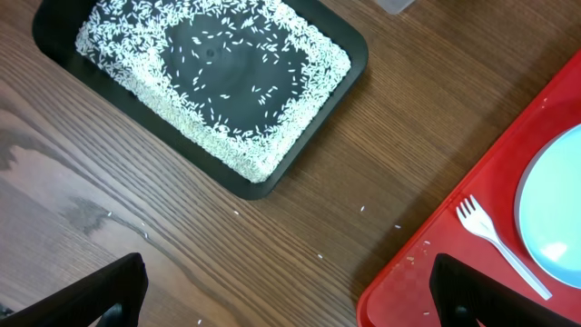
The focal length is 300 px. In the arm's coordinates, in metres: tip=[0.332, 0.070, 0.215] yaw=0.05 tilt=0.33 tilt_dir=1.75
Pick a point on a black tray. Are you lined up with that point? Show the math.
Black tray: at (236, 82)
Going straight down, the gripper lands at: (298, 169)
Gap right in the picture ≈ -0.066 m
Gap up in the picture ≈ 0.090 m
Picture right, in the arm's axes = (cos(yaw), sin(yaw)) = (cos(0.05), sin(0.05)) = (0.999, 0.050)
Picture up, in the arm's axes = (-sin(yaw), cos(yaw)) = (-0.050, 0.999)
Move = gap right × picture right + gap up × picture up = -0.066 × (0.999, 0.050) + 0.090 × (-0.050, 0.999) = (-0.070, 0.087) m
Goal = tip + move = (0.332, 0.070) + (-0.070, 0.087) = (0.262, 0.157) m
Length of the move = √((-0.070)² + 0.087²) = 0.112 m
Lined up (within 0.02 m)? 0.112 ≥ 0.02, so no
